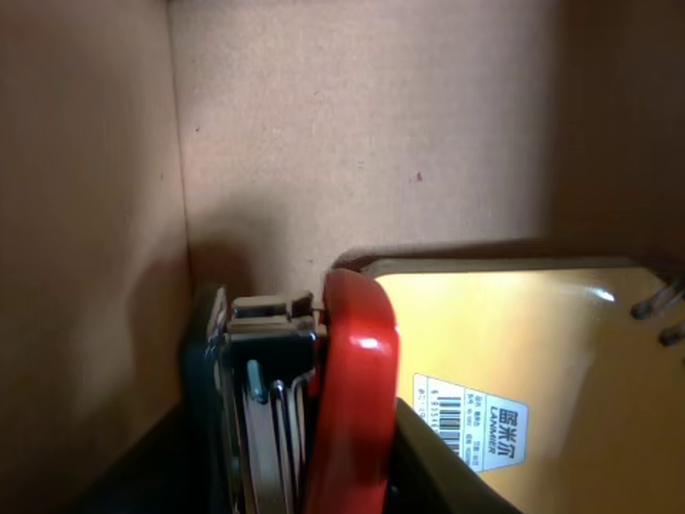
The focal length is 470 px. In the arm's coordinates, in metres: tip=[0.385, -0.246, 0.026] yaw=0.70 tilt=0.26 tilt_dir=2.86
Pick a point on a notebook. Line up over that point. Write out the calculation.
Notebook: at (581, 411)
Going straight down, the gripper lands at: (283, 421)
Gap right in the picture ≈ 0.066 m
Gap up in the picture ≈ -0.004 m
Picture right, in the arm's axes = (cos(yaw), sin(yaw)) = (cos(0.70), sin(0.70)) = (0.765, 0.644)
Picture up, in the arm's axes = (-sin(yaw), cos(yaw)) = (-0.644, 0.765)
Move = gap right × picture right + gap up × picture up = 0.066 × (0.765, 0.644) + (-0.004) × (-0.644, 0.765) = (0.053, 0.039) m
Target = tip + move = (0.385, -0.246) + (0.053, 0.039) = (0.438, -0.207) m
Distance to move = √(0.053² + 0.039²) = 0.066 m
Lined up to begin with (within 0.02 m)? 0.066 ≥ 0.02, so no
